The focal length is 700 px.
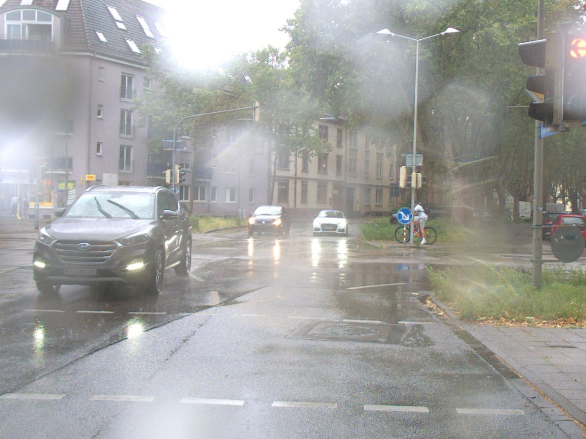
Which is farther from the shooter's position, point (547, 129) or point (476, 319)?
point (476, 319)

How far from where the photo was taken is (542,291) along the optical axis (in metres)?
9.55

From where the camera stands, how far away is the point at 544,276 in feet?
37.2

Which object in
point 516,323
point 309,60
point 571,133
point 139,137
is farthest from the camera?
point 139,137

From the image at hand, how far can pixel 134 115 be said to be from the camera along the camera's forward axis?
57268mm

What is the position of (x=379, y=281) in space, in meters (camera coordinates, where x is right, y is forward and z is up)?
(3.41, 27.51, -2.33)

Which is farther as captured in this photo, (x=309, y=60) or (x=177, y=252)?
(x=309, y=60)

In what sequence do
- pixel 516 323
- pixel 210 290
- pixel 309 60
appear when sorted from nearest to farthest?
1. pixel 516 323
2. pixel 210 290
3. pixel 309 60

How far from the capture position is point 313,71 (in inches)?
1446

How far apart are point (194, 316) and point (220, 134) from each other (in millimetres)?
58217

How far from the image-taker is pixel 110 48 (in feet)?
180

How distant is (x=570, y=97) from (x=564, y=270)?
18.5ft

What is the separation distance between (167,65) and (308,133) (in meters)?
16.4

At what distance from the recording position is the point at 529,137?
284 inches

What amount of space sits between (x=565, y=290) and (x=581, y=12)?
5423mm

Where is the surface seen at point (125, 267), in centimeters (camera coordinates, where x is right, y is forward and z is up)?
(-254, 1074, -70)

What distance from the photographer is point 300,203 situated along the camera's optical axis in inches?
3086

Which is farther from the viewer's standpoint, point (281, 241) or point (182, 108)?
point (182, 108)

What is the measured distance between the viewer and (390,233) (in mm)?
32537

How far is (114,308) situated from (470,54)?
26.5 metres

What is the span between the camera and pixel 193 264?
14.3 metres

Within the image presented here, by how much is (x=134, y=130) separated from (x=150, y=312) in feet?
163

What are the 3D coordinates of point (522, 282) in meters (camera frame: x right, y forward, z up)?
(3.82, 11.50, -1.00)
